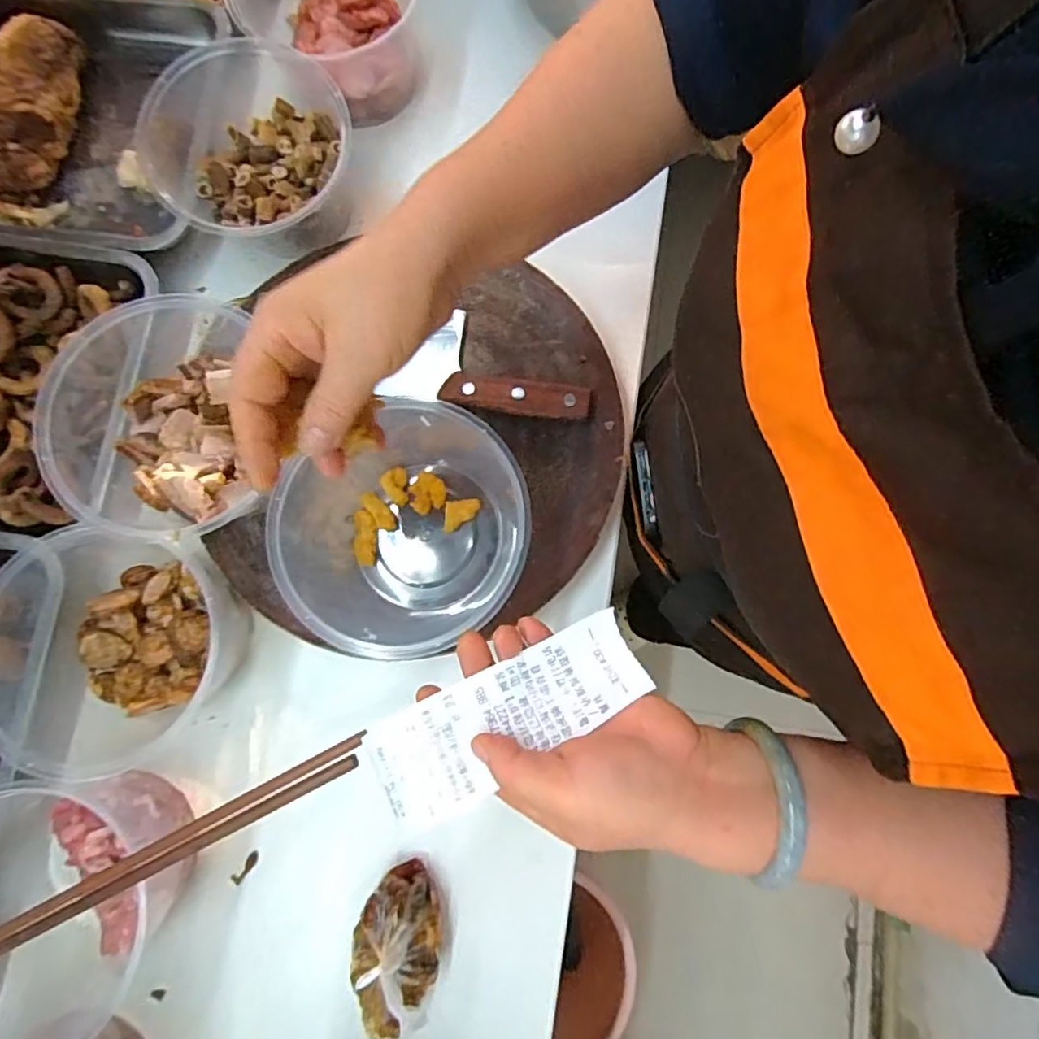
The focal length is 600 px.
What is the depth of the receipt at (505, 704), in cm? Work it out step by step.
Edge pixels: (381, 789), (631, 652)
Physical size: about 15.2 cm
Size in pixels = sqrt((631 - 381)^2 + (789 - 652)^2) = 285 px
Distance = focal length * physical size / size in pixels = 600 * 15.2 / 285 = 32.0 cm
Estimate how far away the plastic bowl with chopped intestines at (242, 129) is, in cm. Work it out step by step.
Edge pixels: (132, 141), (350, 141)
Physical size: about 18.4 cm
Size in pixels = 350 - 132 = 218 px
Distance = focal length * physical size / size in pixels = 600 * 18.4 / 218 = 50.6 cm
